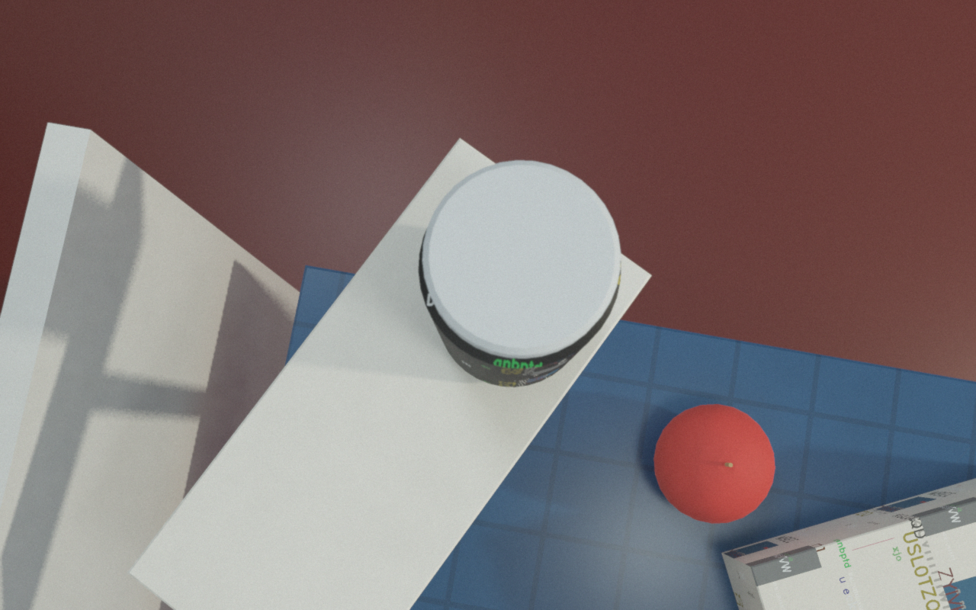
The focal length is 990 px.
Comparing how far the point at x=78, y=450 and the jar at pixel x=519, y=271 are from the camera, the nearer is the jar at pixel x=519, y=271.
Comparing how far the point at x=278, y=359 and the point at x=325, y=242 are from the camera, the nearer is the point at x=278, y=359.
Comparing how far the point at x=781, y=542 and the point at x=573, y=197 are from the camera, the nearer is the point at x=573, y=197.
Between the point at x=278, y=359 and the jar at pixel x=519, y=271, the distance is 65.0 centimetres.
